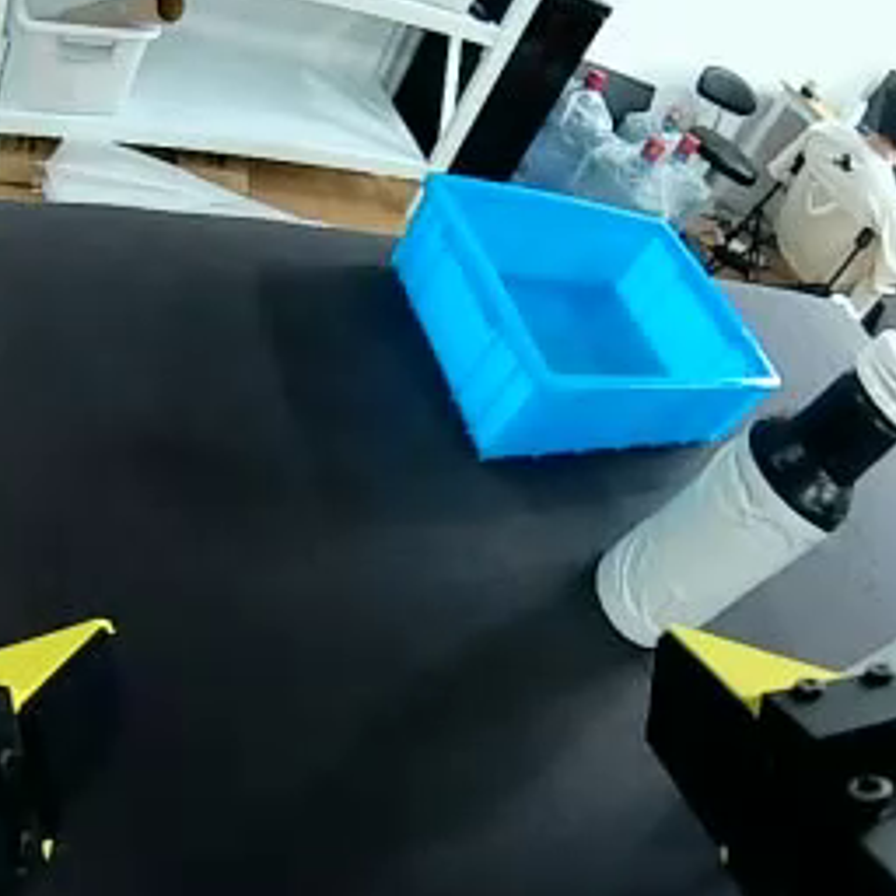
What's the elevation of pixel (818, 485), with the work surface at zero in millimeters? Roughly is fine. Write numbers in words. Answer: one hundred thirty-two millimetres
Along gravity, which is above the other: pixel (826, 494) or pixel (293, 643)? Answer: pixel (826, 494)
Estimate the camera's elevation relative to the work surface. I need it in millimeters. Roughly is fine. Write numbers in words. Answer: two hundred seventy-six millimetres
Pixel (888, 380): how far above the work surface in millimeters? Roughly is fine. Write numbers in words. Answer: one hundred eighty-five millimetres
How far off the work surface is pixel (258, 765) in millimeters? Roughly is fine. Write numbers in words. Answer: zero millimetres
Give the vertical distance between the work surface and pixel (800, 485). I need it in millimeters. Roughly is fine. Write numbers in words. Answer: one hundred twenty-eight millimetres
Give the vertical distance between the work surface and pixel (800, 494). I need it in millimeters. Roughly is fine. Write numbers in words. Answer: one hundred twenty-six millimetres
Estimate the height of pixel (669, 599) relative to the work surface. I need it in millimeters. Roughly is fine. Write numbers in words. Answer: thirty-eight millimetres
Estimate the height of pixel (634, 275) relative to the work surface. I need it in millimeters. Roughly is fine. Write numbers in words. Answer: twenty-nine millimetres
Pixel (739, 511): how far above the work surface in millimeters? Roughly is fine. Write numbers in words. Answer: one hundred one millimetres
